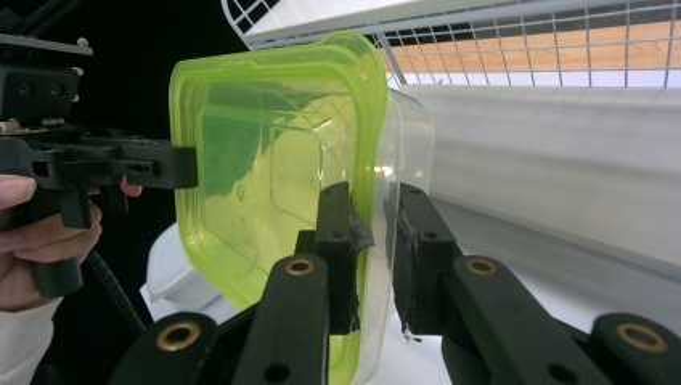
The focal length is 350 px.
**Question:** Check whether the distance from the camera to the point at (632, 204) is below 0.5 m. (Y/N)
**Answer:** Y

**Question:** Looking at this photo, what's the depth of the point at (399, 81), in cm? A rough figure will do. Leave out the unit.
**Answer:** 50

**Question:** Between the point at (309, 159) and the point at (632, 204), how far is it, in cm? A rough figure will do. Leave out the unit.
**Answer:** 23

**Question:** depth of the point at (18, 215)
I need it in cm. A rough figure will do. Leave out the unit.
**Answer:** 21

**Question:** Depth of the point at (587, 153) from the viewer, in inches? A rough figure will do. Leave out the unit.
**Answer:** 11

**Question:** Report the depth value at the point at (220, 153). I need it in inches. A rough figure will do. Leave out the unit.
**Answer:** 8

